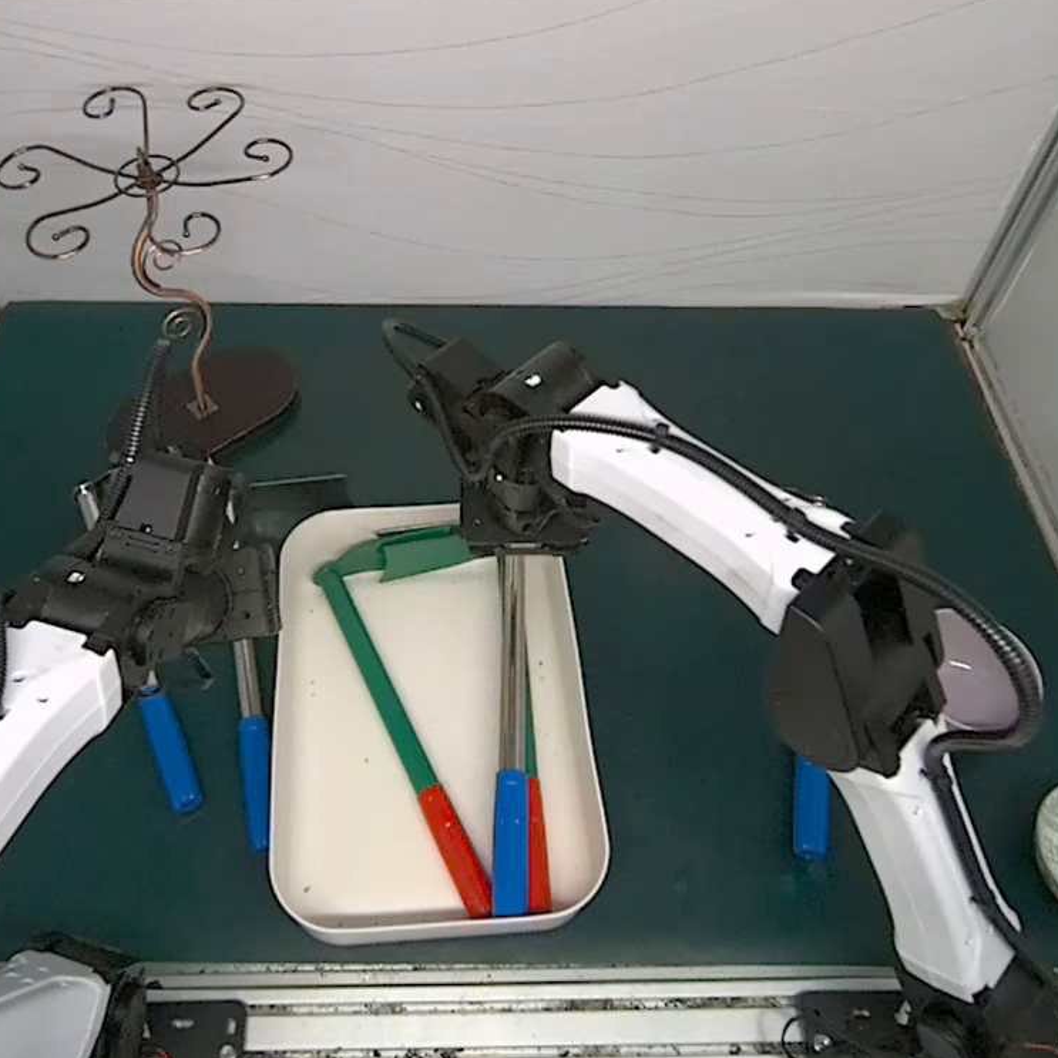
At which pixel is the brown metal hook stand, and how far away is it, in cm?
(182, 410), 111.9 cm
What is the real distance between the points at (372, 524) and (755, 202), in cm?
56.7
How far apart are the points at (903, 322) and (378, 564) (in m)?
0.72
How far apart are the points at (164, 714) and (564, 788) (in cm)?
35.1
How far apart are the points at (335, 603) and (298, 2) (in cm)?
56.1
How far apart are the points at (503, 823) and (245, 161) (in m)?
0.59
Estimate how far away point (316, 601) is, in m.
0.99
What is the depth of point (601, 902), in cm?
78.3
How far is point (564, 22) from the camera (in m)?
1.00
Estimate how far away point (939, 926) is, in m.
0.64
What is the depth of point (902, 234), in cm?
119.1
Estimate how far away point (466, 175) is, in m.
1.15
